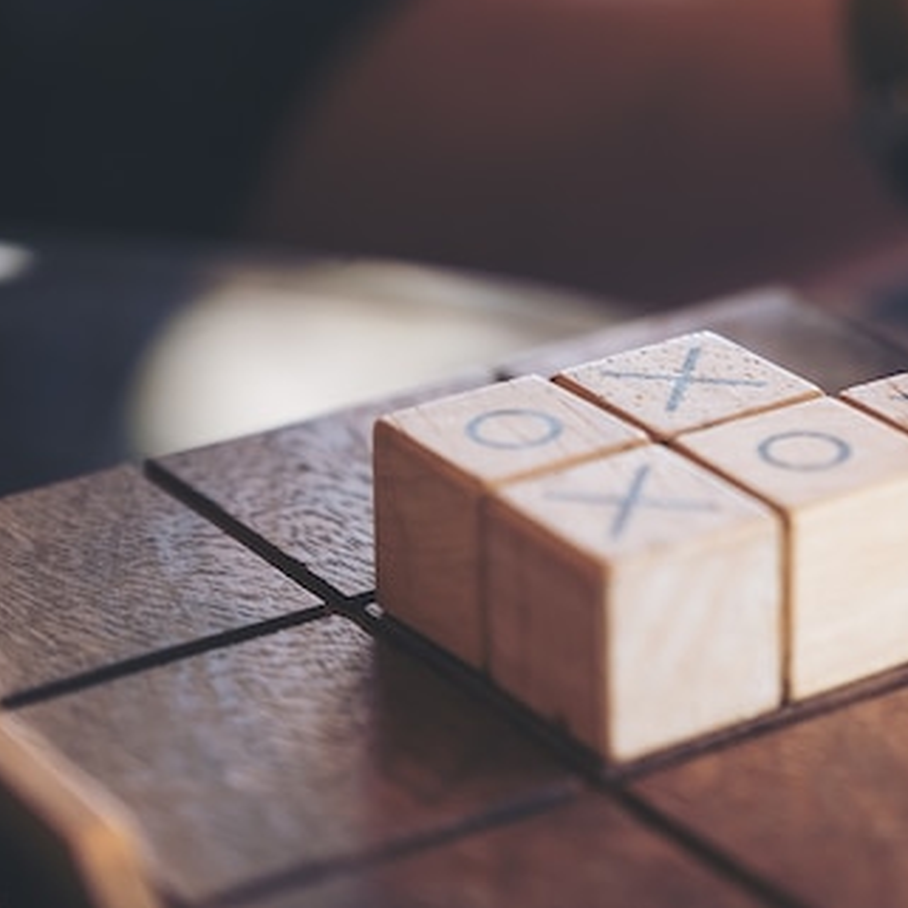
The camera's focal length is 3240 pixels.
depth reading for the wooden cube @ x=635, y=601: 38.9 cm
